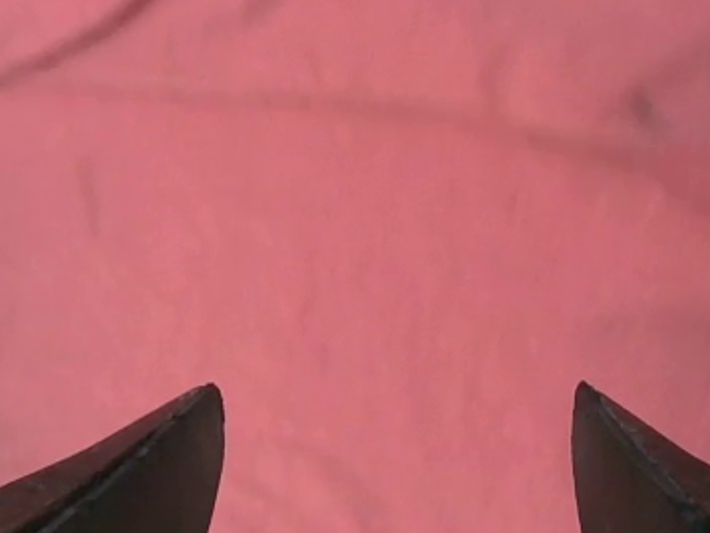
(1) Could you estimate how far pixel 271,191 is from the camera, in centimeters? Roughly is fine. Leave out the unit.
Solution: 33
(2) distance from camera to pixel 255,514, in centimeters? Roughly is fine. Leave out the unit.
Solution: 35
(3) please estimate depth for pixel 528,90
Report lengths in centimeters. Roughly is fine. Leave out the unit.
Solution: 29
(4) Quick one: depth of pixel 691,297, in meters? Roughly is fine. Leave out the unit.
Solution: 0.28
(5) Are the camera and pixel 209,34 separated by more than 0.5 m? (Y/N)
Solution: N.
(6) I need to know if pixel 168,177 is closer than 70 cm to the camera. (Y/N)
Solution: Y.
